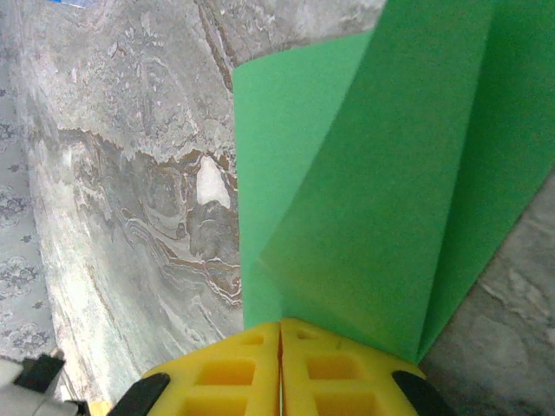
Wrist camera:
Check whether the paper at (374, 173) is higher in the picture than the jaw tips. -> Yes
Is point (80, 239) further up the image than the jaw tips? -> Yes
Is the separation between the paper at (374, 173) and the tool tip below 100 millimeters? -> Yes
